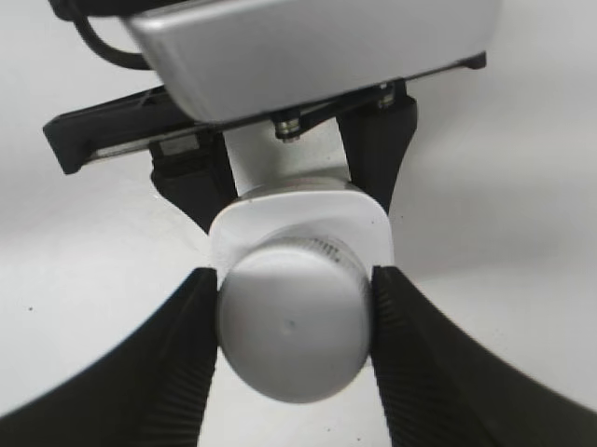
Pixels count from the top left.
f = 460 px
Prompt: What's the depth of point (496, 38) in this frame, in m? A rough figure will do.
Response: 0.22 m.

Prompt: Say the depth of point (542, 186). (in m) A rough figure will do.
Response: 0.22 m.

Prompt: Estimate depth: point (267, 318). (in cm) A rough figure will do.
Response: 11 cm.

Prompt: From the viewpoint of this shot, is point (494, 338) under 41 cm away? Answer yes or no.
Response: Yes.

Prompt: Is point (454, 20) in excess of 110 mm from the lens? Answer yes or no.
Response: No.

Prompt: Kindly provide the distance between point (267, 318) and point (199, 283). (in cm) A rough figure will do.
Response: 2 cm.

